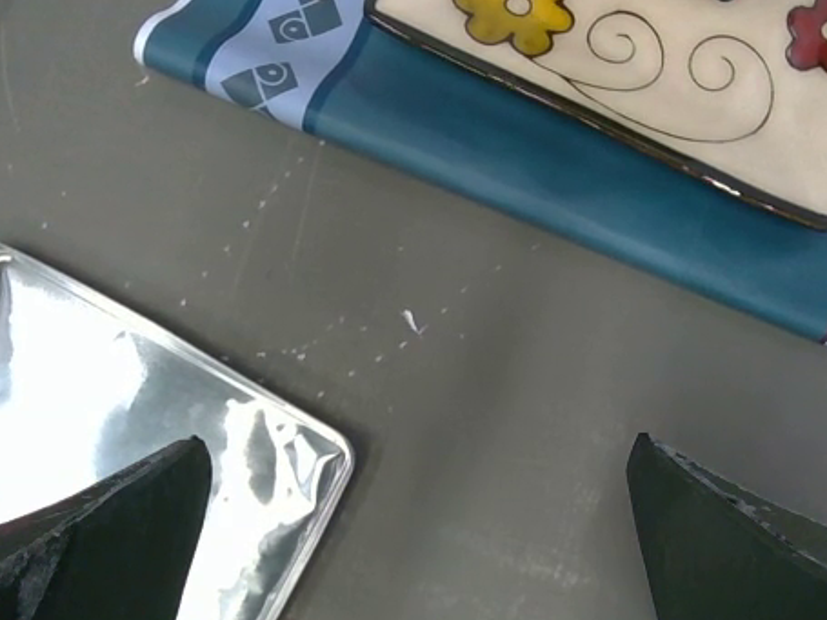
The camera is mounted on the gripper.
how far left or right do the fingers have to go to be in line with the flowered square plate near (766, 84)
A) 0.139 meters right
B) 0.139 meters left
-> A)
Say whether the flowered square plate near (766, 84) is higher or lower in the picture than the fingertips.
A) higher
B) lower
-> A)
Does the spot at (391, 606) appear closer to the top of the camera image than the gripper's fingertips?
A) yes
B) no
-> B)
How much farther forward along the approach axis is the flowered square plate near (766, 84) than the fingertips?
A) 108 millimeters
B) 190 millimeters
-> B)
